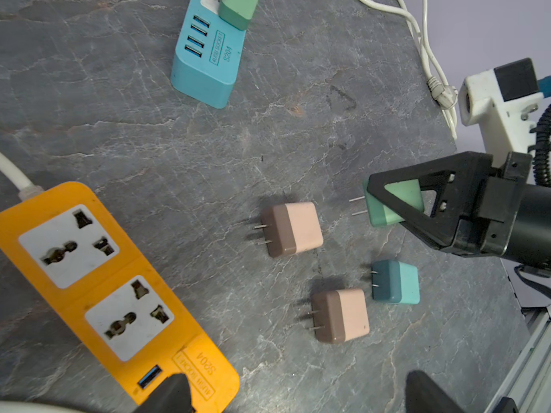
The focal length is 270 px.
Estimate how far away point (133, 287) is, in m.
0.161
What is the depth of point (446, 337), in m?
0.337
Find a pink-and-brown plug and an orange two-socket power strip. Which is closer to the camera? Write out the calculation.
Pink-and-brown plug: at (293, 228), depth ~ 22.9 cm
Orange two-socket power strip: at (103, 290), depth ~ 15.4 cm
Depths: 15.4 < 22.9
Closer to the camera: orange two-socket power strip
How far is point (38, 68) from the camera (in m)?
0.188
